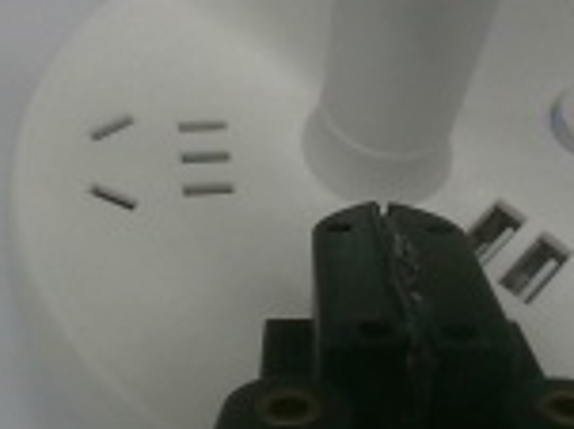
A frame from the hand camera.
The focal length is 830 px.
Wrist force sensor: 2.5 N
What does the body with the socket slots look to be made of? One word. plastic
Please determine whether the spot at pixel column 401, row 9 is closer to the camera than the spot at pixel column 541, row 347. Return a boolean. true
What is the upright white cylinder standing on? the round white base
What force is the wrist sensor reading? The wrist force sensor reads 2.5 N.
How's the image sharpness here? soft and a bit blurry
Tell me how far it is between the USB ports at column 511, row 252 and the spot at pixel column 477, row 39. about 4.6 centimeters
